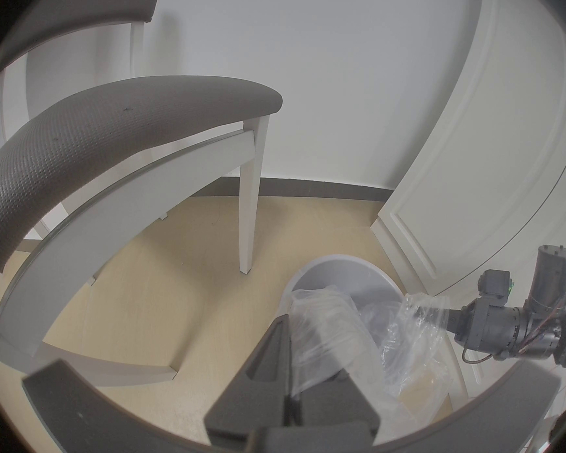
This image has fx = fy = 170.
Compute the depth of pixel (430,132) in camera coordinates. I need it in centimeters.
roughly 60.3 centimeters
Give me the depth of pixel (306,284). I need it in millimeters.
roughly 263 millimeters
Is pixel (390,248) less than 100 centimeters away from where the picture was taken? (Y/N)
Y
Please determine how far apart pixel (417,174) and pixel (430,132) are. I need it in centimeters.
roughly 42.3 centimeters
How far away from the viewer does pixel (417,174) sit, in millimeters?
roughly 470 millimeters
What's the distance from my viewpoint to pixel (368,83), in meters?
roughly 0.439 meters
